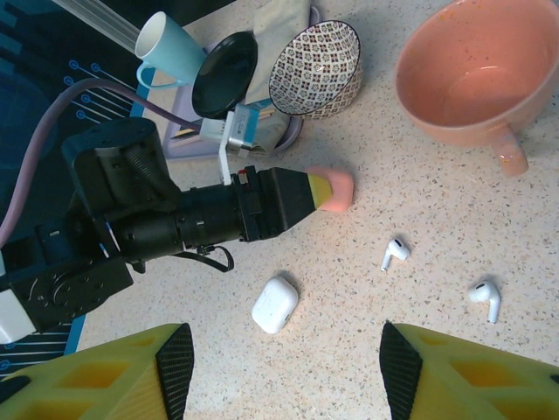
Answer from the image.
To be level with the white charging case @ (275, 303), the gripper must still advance 22.8 centimeters.
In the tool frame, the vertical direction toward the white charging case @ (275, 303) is down.
